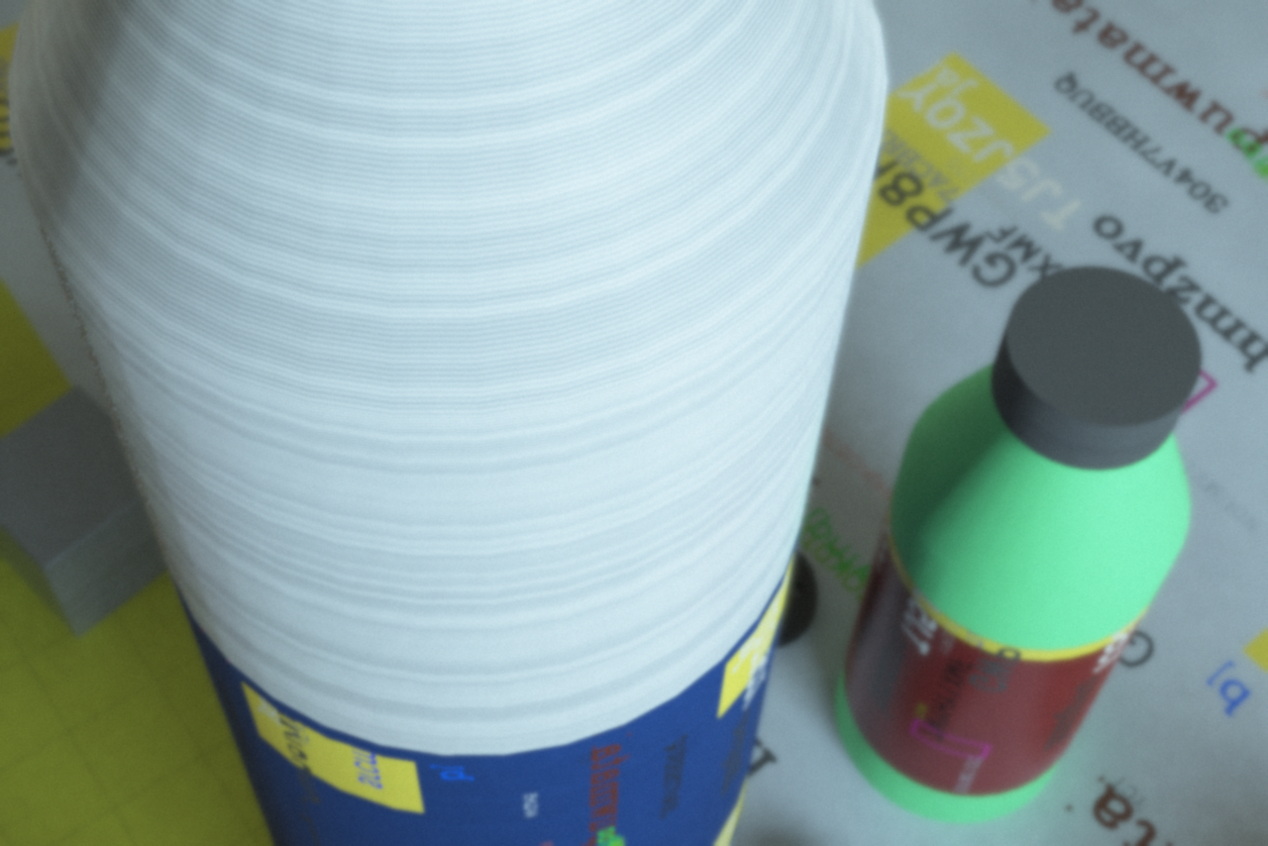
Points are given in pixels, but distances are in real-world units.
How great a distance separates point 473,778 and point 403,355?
0.090 m

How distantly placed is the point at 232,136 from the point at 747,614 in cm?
10.5

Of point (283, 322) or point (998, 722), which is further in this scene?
point (998, 722)

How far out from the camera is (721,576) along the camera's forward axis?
21.9 cm

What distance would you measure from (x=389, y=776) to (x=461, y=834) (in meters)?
0.020

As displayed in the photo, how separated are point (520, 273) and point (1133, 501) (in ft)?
0.551

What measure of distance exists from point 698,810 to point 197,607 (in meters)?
0.090

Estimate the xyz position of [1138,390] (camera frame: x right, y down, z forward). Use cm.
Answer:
(7.6, -0.5, 28.5)

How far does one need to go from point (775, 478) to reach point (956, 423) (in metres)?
0.108

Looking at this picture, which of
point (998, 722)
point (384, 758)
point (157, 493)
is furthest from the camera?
point (998, 722)

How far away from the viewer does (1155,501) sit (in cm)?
30.6

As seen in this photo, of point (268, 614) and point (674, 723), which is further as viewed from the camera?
point (674, 723)

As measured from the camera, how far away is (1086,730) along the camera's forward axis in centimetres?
40.6

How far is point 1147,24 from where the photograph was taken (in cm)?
51.9

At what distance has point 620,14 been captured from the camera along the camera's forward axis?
15.5 centimetres

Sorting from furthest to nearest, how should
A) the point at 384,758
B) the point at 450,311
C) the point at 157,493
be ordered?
1. the point at 384,758
2. the point at 157,493
3. the point at 450,311

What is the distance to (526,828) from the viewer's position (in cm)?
25.6

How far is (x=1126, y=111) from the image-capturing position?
501 millimetres

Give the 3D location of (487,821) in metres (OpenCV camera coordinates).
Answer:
(-0.019, 0.053, 0.253)

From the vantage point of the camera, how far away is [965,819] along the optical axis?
0.393 metres

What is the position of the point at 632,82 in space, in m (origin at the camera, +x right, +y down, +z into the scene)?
(0.000, -0.028, 0.158)

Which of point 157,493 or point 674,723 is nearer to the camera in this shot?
point 157,493

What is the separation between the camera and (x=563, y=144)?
158 millimetres
